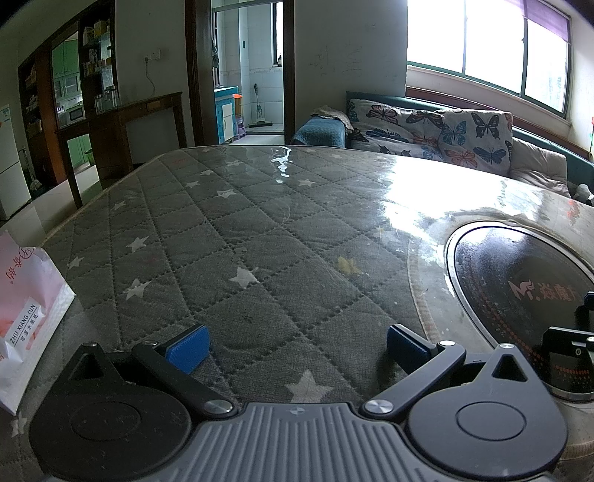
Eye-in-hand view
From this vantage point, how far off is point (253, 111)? 389.4 cm.
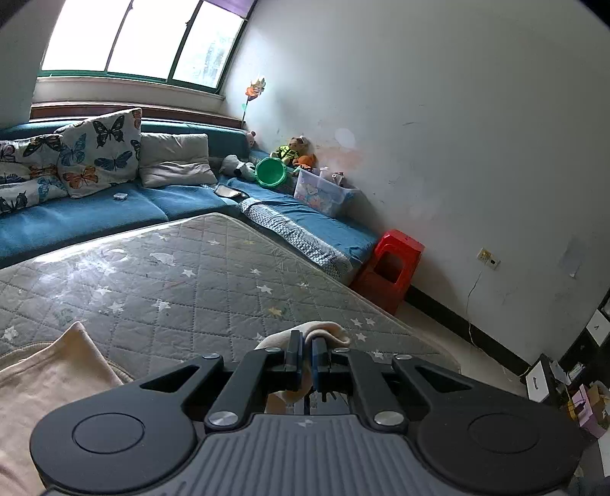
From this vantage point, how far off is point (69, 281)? 33.0 cm.
